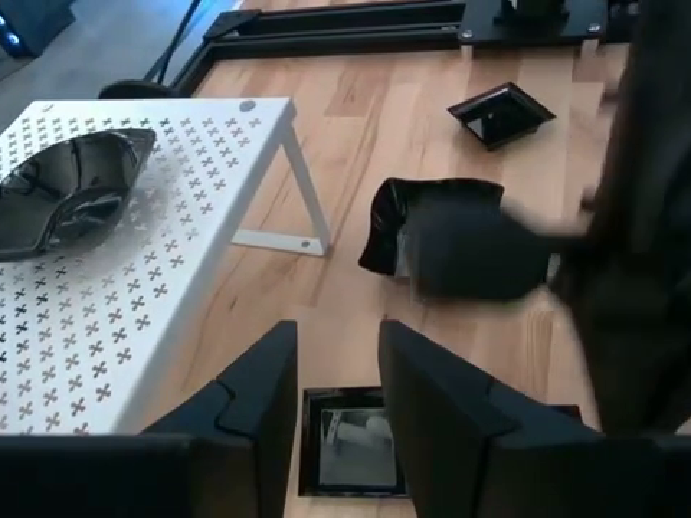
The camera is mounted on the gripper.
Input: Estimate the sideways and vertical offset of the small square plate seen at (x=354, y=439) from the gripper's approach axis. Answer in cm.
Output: 2.3 right and 13.8 down
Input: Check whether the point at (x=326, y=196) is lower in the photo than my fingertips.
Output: no
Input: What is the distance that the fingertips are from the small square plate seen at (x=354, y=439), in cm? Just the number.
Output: 19.0
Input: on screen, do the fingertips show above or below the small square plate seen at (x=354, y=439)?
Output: above
